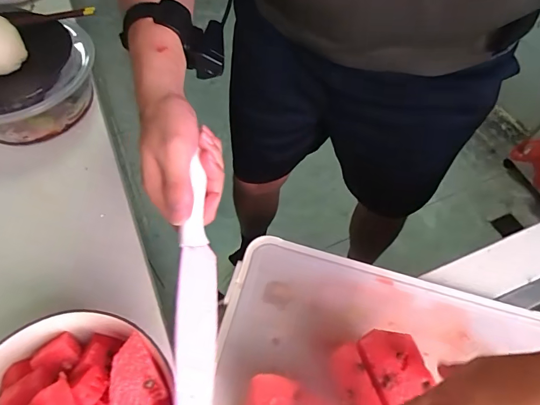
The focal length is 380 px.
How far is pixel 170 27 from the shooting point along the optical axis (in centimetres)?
38.0

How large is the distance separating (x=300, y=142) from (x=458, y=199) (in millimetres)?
1086

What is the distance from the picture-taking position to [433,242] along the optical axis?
150.2 cm

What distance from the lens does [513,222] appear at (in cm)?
153.4

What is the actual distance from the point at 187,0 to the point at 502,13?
335 mm

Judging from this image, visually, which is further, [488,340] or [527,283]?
[527,283]

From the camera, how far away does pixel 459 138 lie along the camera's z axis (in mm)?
621

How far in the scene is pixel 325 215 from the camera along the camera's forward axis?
1.649m

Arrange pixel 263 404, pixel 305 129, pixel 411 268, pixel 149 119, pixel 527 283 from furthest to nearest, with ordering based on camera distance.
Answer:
pixel 411 268 > pixel 305 129 > pixel 527 283 > pixel 263 404 > pixel 149 119

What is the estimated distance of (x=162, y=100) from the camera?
0.318m

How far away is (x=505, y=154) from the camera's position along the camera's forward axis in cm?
158.6

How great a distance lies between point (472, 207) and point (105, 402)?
1542 mm

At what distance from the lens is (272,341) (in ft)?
1.427

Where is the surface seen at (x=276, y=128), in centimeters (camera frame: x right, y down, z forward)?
(1.1, -14.5, 73.5)

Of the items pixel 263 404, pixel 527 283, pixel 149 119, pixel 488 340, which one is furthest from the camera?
pixel 527 283

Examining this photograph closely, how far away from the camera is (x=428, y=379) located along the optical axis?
0.362m

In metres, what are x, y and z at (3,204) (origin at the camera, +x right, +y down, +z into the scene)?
(-0.395, 0.002, 0.540)

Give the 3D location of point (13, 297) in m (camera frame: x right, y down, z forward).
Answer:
(-0.353, 0.129, 0.508)

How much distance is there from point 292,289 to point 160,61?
0.967ft

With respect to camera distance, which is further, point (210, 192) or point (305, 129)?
point (305, 129)

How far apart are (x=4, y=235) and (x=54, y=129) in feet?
0.564

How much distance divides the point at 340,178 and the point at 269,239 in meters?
1.249

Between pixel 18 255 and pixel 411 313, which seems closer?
pixel 411 313
